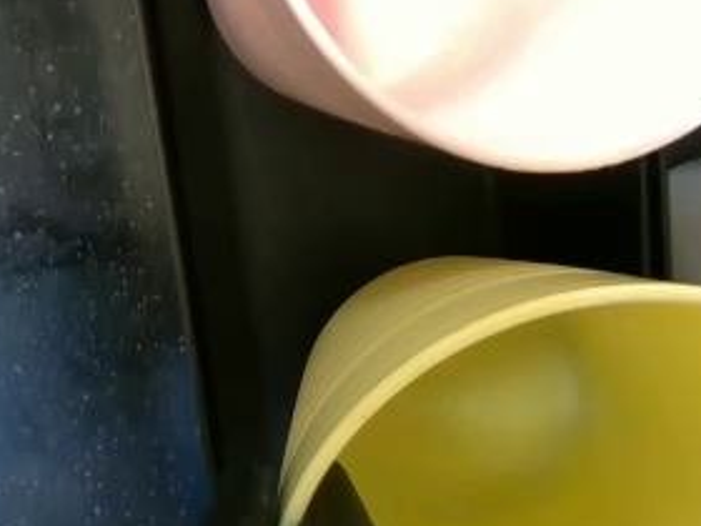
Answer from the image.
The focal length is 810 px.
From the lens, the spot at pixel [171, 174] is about 16.5 cm away.
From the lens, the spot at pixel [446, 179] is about 17.8 cm away.
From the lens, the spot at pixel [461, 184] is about 17.9 cm away.
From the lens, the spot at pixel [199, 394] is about 17.2 cm away.
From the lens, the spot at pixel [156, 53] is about 16.1 cm away.
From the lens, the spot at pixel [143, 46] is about 15.9 cm away.
